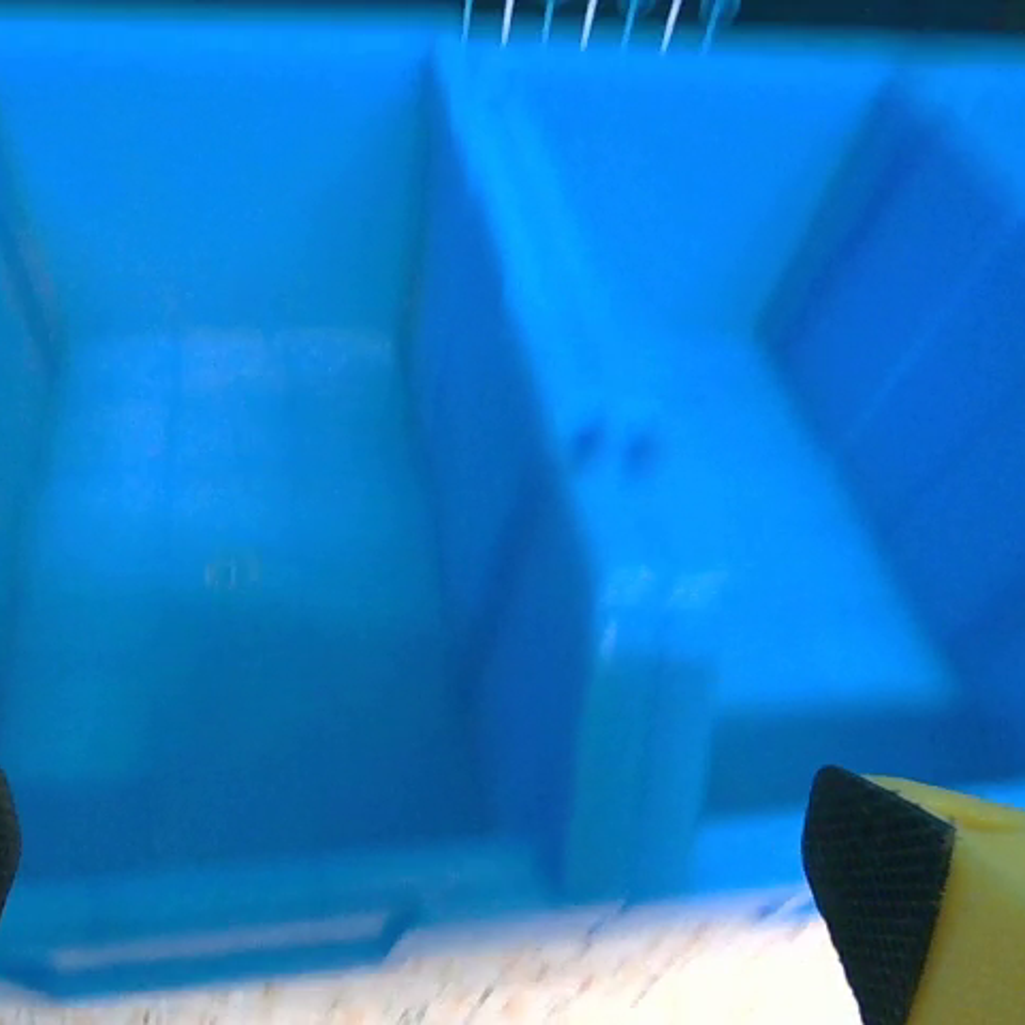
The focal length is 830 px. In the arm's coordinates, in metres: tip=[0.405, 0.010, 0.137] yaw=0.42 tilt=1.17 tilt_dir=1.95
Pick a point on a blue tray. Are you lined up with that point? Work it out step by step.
Blue tray: pixel (231, 556)
Going straight down, the gripper lands at: (363, 963)
Offset right in the image ≈ -0.043 m
Offset up in the image ≈ 0.119 m
Image right, in the arm's axes = (cos(yaw), sin(yaw)) = (cos(0.42), sin(0.42)) = (0.913, 0.408)
Image up, in the arm's axes = (-sin(yaw), cos(yaw)) = (-0.408, 0.913)
Move = offset right * image right + offset up * image up = -0.043 * (0.913, 0.408) + 0.119 * (-0.408, 0.913) = (-0.088, 0.091) m
Goal = tip + move = (0.405, 0.010) + (-0.088, 0.091) = (0.317, 0.101) m
Length of the move = sqrt((-0.088)^2 + 0.091^2) = 0.127 m
Lined up (within 0.02 m)? 0.127 >= 0.02, so no
